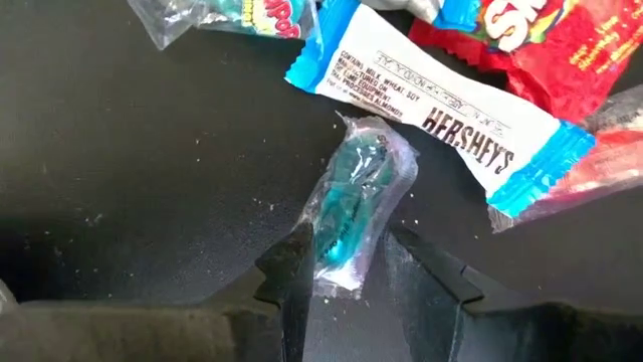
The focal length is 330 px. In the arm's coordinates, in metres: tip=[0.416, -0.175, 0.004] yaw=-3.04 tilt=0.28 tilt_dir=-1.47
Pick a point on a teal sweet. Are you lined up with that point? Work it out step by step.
Teal sweet: pixel (352, 201)
Spot straight below the gripper: (353, 238)
Gap right in the image ~ -0.001 m
Gap up in the image ~ 0.012 m
Image right, in the arm's axes = (cos(yaw), sin(yaw)) = (cos(-3.04), sin(-3.04)) = (-0.995, -0.101)
Image up, in the arm's axes = (-sin(yaw), cos(yaw)) = (0.101, -0.995)
Move = gap right * image right + gap up * image up = -0.001 * (-0.995, -0.101) + 0.012 * (0.101, -0.995) = (0.002, -0.012) m
New position = tip + move = (0.416, -0.175) + (0.002, -0.012) = (0.418, -0.187) m
Length of the move = sqrt(0.002**2 + (-0.012)**2) = 0.012 m
Lined up (within 0.02 m)? 0.012 < 0.02, so yes
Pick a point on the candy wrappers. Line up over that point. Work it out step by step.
Candy wrappers: pixel (442, 115)
Spot straight below the gripper: (353, 238)
Gap right in the image ~ 0.025 m
Gap up in the image ~ 0.040 m
Image right, in the arm's axes = (cos(yaw), sin(yaw)) = (cos(-3.04), sin(-3.04)) = (-0.995, -0.101)
Image up, in the arm's axes = (-sin(yaw), cos(yaw)) = (0.101, -0.995)
Move = gap right * image right + gap up * image up = 0.025 * (-0.995, -0.101) + 0.040 * (0.101, -0.995) = (-0.021, -0.042) m
New position = tip + move = (0.416, -0.175) + (-0.021, -0.042) = (0.395, -0.217) m
Length of the move = sqrt((-0.021)**2 + (-0.042)**2) = 0.047 m
Lined up before the move (within 0.02 m)? 0.047 >= 0.02, so no
